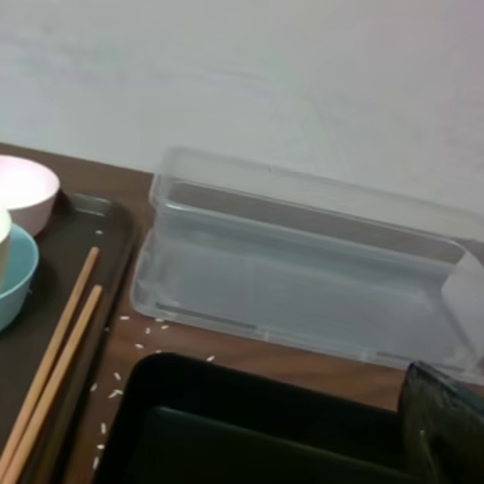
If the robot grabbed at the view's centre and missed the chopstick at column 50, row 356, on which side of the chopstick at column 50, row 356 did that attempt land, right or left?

right

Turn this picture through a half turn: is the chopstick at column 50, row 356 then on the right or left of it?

right

